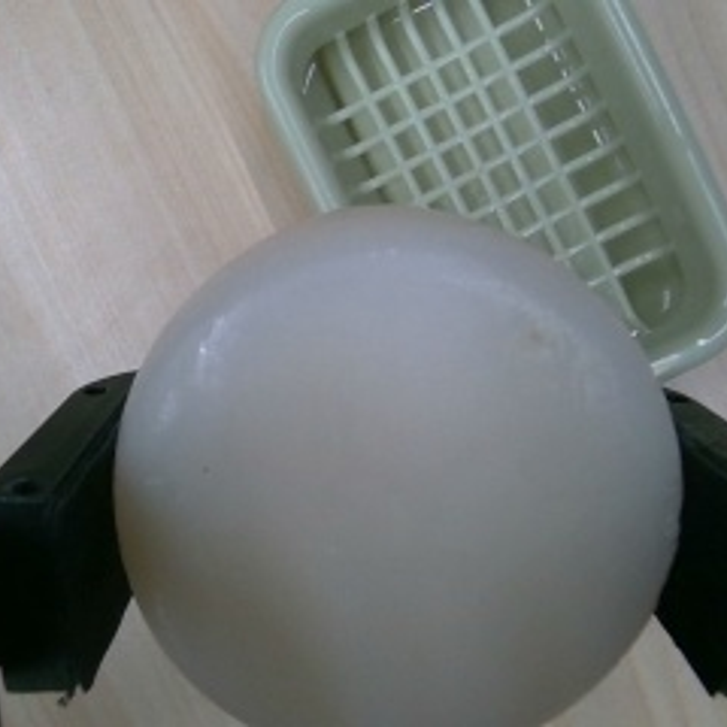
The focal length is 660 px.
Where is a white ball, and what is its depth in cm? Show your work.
Pixel: (401, 458)
Edge pixels: (116, 468), (677, 468)
Apparent size = 677 - 116 = 561 px
Physical size ≈ 6.3 cm
Depth = focal length · physical size / apparent size = 660 · 6.3 / 561 = 7.4 cm
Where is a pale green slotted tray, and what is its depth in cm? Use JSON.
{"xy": [486, 110], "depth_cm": 16.7}
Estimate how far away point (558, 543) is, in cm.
7.0
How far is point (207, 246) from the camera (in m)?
0.191
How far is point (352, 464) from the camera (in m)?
0.069
